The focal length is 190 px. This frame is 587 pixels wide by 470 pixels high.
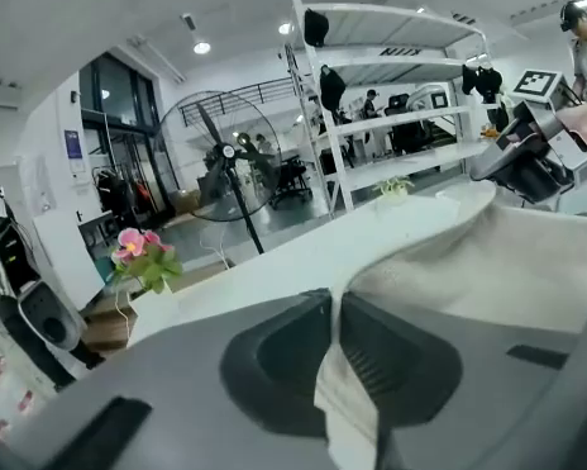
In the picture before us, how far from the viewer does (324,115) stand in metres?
0.949

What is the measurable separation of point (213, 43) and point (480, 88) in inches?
272.21

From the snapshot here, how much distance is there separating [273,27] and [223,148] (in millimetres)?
6280

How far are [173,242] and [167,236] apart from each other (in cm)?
68.9

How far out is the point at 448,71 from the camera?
99.4 cm

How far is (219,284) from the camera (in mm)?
372

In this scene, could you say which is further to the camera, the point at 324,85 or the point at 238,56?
the point at 238,56

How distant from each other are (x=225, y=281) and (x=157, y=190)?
18.053 feet

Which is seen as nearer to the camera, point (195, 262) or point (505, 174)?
point (505, 174)

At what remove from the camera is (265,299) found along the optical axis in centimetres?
29.6

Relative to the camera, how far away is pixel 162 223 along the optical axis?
4.286m

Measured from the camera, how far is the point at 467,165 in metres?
1.707

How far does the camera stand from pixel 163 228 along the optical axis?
3.930 metres

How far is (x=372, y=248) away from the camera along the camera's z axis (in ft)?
1.038

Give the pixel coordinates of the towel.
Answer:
(525,262)

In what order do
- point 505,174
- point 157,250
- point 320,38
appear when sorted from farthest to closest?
point 320,38, point 157,250, point 505,174

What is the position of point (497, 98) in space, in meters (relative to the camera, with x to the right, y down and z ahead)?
(2.044, -1.335, 0.928)

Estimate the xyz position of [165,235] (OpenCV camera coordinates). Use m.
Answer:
(-2.368, 0.068, 3.355)
